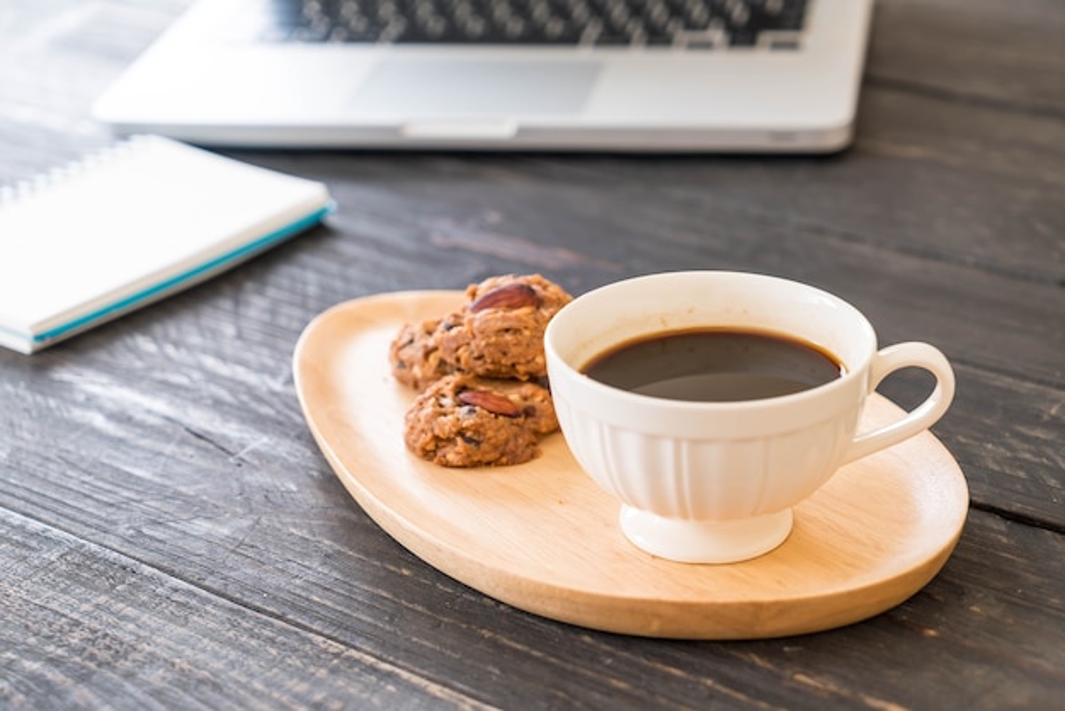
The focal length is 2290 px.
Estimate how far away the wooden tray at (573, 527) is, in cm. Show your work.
Endpoints: (293, 350), (954, 549)
True size ≈ 17.9 cm
Apparent size = sqrt((954 - 293)^2 + (549 - 350)^2) = 690 px
Distance = focal length * true size / apparent size = 2290 * 17.9 / 690 = 59.4 cm
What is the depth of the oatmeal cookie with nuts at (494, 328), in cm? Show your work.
Endpoints: (437, 354), (571, 298)
True size ≈ 4.1 cm
Apparent size = sqrt((571 - 437)^2 + (354 - 298)^2) = 145 px
Distance = focal length * true size / apparent size = 2290 * 4.1 / 145 = 64.8 cm
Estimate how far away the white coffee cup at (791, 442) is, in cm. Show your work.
Endpoints: (549, 386), (956, 386)
True size ≈ 10.1 cm
Apparent size = 956 - 549 = 407 px
Distance = focal length * true size / apparent size = 2290 * 10.1 / 407 = 56.8 cm
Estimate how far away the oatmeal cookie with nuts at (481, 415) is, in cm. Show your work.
Endpoints: (404, 421), (557, 421)
True size ≈ 4.3 cm
Apparent size = 557 - 404 = 153 px
Distance = focal length * true size / apparent size = 2290 * 4.3 / 153 = 64.4 cm
